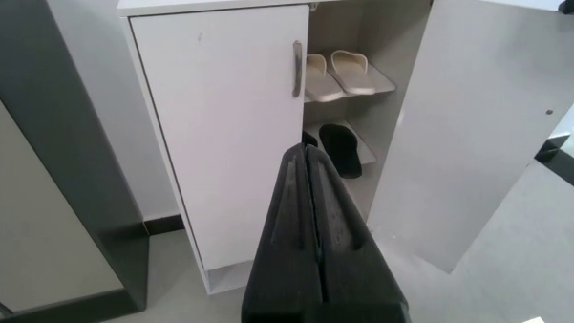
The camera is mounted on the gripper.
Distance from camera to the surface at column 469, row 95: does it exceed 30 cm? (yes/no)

Yes

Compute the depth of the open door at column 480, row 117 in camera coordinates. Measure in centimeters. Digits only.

55.7

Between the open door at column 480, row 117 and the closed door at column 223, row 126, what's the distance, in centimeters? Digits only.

45.2

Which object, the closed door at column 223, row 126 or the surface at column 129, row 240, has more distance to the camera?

surface at column 129, row 240

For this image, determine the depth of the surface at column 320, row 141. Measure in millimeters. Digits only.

809

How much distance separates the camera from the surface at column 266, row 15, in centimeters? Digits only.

42.5

